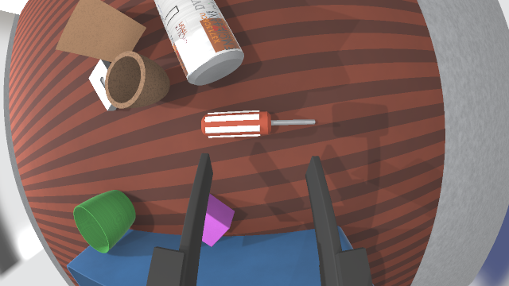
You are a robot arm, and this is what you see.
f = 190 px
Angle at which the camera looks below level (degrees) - 80°
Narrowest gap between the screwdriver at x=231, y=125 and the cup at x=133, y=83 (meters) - 0.047 m
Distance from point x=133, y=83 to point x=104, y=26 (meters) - 0.070 m
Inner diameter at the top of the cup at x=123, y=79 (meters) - 0.040 m
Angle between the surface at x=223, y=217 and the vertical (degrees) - 0°
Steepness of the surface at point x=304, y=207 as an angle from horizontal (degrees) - 0°
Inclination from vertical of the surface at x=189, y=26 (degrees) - 88°
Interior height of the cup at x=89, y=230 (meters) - 0.066 m
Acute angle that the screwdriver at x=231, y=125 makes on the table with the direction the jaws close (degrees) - 4°
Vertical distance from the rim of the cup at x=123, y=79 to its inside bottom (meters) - 0.056 m
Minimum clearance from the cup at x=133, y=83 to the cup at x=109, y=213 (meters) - 0.124 m
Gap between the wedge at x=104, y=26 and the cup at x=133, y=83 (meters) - 0.039 m
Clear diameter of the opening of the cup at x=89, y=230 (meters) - 0.064 m
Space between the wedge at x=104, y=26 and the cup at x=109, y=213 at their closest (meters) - 0.161 m
